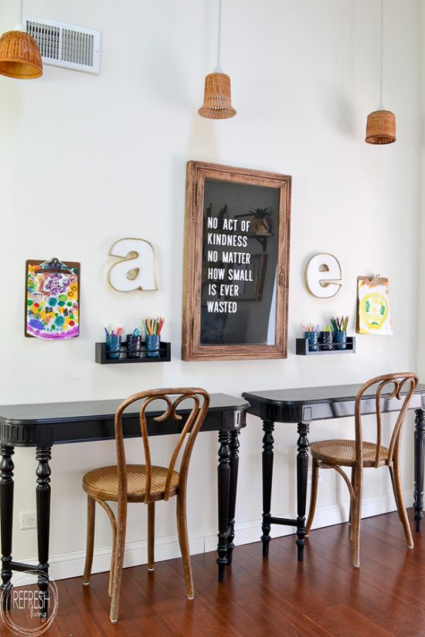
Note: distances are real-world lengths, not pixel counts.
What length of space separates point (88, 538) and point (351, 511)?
146 cm

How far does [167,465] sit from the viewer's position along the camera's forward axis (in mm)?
3062

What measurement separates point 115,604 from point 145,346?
1.17 m

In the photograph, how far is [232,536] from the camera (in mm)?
3053

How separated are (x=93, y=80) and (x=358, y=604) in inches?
107

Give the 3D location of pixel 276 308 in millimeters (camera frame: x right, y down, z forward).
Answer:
(364, -57, 3371)

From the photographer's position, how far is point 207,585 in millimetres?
2734

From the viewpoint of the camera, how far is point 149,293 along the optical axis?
3.03m

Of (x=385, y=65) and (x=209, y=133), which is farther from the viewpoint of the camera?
(x=385, y=65)

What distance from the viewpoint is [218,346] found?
10.4 ft

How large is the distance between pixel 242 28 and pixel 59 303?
6.06 ft

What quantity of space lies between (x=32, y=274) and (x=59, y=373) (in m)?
0.48

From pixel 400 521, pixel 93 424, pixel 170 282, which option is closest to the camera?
pixel 93 424

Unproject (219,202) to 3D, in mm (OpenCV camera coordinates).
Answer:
(40, -626, 3188)

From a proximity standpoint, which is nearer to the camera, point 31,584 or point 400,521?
point 31,584

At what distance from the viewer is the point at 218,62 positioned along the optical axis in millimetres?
3074

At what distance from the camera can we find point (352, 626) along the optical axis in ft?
7.85

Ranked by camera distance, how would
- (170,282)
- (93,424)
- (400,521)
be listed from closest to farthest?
1. (93,424)
2. (170,282)
3. (400,521)

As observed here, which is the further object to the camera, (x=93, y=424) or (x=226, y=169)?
(x=226, y=169)

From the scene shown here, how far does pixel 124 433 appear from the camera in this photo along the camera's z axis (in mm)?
2529

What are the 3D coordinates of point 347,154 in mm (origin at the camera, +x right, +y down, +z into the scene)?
(846, -1033, 3705)

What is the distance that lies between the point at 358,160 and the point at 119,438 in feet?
7.94

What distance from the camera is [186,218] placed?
3.10 metres
